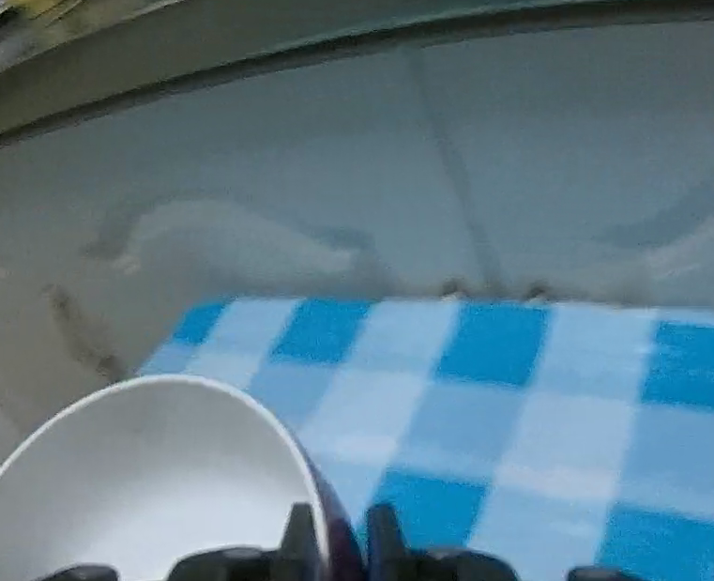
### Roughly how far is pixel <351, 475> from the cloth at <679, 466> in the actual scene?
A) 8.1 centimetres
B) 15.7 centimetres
B) 15.7 centimetres

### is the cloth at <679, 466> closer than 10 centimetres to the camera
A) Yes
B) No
B) No

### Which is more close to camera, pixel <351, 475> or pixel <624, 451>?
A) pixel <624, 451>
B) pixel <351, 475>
A) pixel <624, 451>

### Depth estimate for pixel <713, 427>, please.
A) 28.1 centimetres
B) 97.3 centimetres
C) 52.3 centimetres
A) 28.1 centimetres

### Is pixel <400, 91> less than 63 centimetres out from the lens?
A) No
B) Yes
B) Yes

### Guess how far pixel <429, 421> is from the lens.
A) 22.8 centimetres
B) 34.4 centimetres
B) 34.4 centimetres

